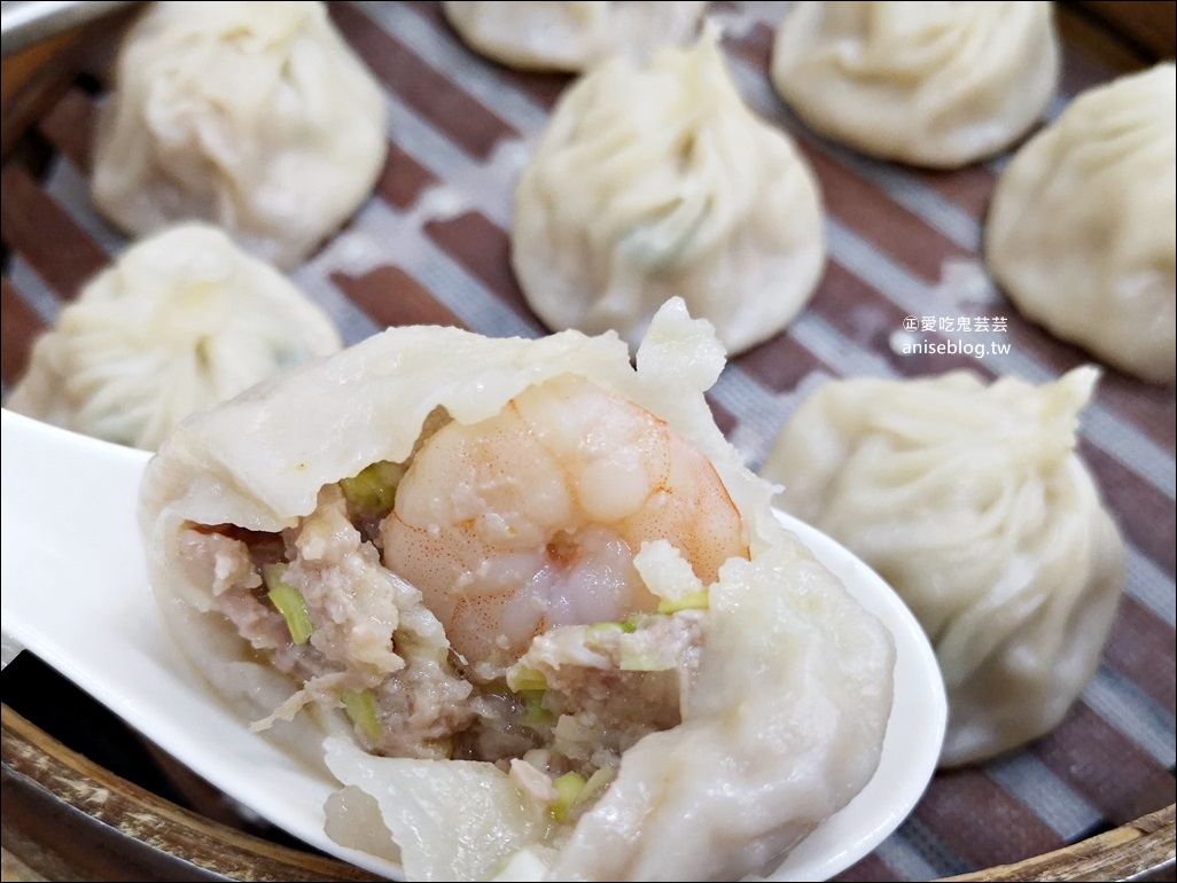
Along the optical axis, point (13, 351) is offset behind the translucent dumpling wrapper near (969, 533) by 2.9 centimeters.
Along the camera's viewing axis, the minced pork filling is 13.2 centimeters out.
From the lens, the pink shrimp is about 12.9 centimeters away.
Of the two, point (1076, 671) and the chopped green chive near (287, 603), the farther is point (1076, 671).
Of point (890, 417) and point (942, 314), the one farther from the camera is point (942, 314).
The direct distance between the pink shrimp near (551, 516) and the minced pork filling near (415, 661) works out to 1.5 centimeters.
